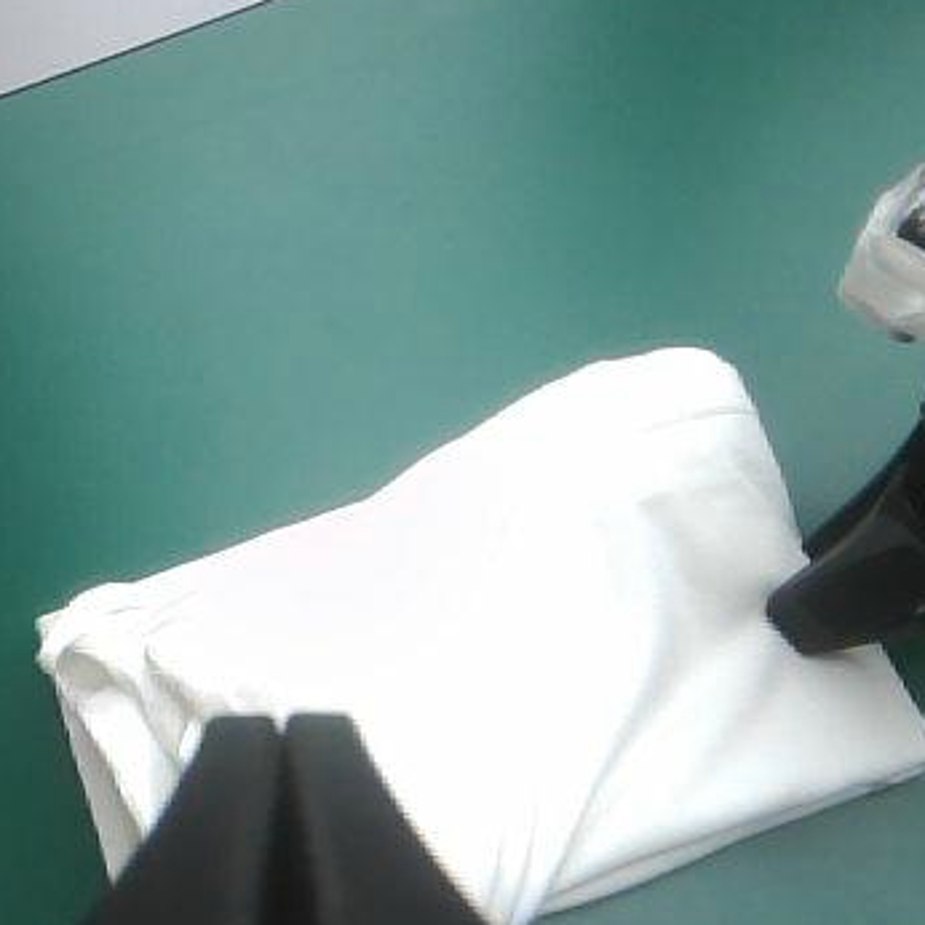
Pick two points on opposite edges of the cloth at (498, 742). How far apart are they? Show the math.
True size ≈ 15.6 cm
Edges: (395, 480), (563, 905)
Size in the image = √((563 − 395)² + (905 − 480)²) = 457 px
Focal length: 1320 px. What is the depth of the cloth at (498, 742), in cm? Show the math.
Depth = focal length × true size / size in the image = 1320 × 15.6 / 457 = 45.1 cm
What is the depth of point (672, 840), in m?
0.42
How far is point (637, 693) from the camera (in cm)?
44.4
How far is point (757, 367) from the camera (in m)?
0.49
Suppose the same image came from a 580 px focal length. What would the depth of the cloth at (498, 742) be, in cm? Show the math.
Depth = focal length × true size / size in the image = 580 × 15.6 / 457 = 19.8 cm
